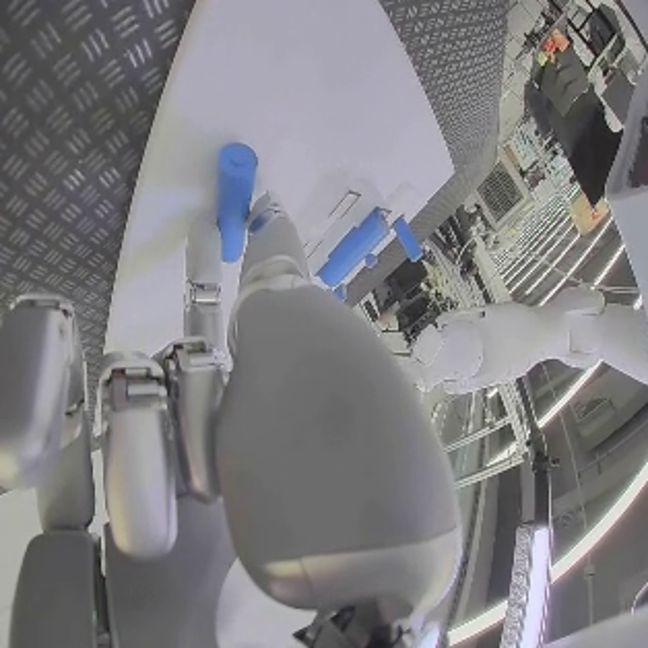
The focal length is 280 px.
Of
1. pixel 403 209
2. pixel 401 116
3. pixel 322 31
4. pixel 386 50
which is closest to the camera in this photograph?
pixel 322 31

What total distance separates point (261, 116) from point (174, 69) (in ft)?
0.123

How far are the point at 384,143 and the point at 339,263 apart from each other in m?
0.078

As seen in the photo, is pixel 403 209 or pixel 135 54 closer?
pixel 135 54

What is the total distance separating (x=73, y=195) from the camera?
0.059 meters

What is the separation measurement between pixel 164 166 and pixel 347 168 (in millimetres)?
111

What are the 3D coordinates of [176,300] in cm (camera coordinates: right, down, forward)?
(-8.5, -1.1, 14.6)

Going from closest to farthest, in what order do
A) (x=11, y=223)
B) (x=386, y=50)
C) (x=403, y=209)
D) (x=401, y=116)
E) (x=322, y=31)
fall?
(x=11, y=223)
(x=322, y=31)
(x=386, y=50)
(x=401, y=116)
(x=403, y=209)

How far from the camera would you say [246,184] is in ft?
0.311

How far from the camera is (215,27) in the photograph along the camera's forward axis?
5.5cm

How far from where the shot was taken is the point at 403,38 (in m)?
0.105

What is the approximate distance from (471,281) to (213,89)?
0.877 m

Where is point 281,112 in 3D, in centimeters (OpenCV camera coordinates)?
(-1.3, -6.5, 9.4)

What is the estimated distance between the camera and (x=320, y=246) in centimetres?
20.3

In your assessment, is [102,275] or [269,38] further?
[102,275]

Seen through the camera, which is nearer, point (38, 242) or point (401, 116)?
point (38, 242)

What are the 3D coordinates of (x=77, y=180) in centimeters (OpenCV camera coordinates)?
(-7.3, -3.7, 5.8)

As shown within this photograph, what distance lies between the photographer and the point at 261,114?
3.50 inches

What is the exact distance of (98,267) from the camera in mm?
89

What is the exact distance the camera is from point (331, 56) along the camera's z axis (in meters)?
0.088

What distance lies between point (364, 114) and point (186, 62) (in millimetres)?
96

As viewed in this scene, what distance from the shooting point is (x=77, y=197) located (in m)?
0.061

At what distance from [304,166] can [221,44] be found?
0.238 feet
